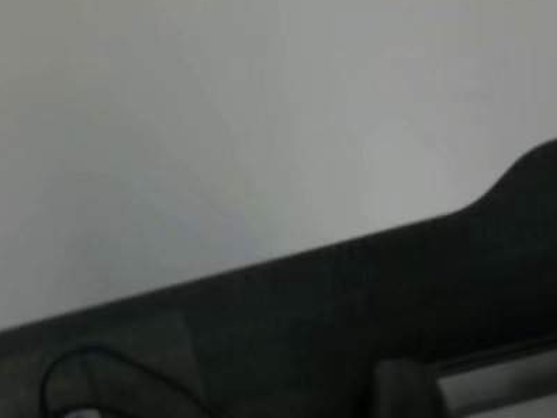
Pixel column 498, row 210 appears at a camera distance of 150 cm.
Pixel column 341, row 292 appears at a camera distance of 148 cm.
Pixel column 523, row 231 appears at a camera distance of 150 cm.
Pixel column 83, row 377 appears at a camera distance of 147 cm.
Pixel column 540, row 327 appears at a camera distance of 150 cm.
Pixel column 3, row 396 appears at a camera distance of 145 cm.
